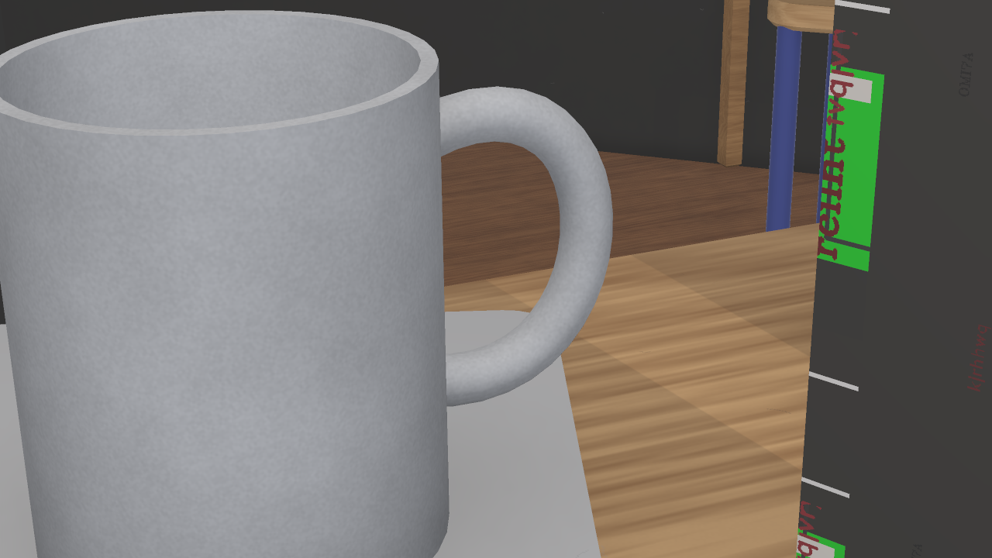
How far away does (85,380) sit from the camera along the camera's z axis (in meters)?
0.263

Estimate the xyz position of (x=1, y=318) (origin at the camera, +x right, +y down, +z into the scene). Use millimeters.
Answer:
(-586, 47, 1986)

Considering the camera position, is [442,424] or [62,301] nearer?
[62,301]

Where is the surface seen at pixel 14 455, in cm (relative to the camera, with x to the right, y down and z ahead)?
(-9.7, 3.5, 33.6)

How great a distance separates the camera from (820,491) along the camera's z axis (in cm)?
19.0

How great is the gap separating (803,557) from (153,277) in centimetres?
10.9

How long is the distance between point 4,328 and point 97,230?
0.503 ft

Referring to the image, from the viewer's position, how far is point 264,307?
256 mm

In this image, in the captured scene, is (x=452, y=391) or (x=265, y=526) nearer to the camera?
(x=265, y=526)

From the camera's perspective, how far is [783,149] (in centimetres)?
193.3

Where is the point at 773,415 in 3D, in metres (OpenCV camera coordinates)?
(0.058, 0.029, 0.350)

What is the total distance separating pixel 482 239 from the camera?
8.113 ft

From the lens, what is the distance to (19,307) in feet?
0.884

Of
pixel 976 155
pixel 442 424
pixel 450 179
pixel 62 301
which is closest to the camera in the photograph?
pixel 976 155

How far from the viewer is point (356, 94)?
30.9cm

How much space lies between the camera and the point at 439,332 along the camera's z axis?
290mm

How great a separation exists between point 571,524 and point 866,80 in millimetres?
156

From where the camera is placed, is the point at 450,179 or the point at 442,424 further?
the point at 450,179

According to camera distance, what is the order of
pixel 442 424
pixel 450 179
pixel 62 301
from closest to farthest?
1. pixel 62 301
2. pixel 442 424
3. pixel 450 179

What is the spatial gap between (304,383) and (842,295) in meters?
0.108

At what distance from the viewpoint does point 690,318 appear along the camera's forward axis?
39.6cm

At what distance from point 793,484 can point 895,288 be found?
15.3 cm

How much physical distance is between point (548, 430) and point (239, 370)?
0.100 m
